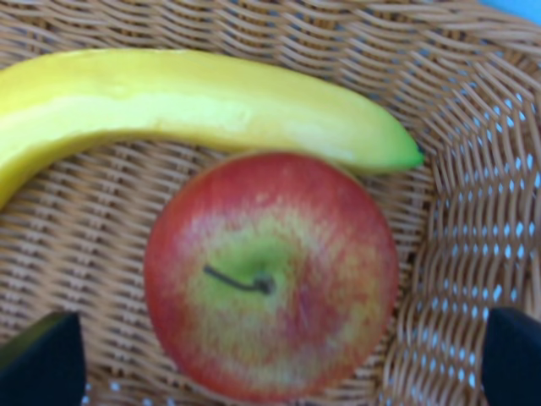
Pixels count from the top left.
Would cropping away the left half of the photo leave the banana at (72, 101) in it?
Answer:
no
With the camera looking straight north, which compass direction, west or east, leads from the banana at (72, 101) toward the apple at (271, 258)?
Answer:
east
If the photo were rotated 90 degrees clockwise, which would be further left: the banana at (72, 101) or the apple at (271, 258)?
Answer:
the apple
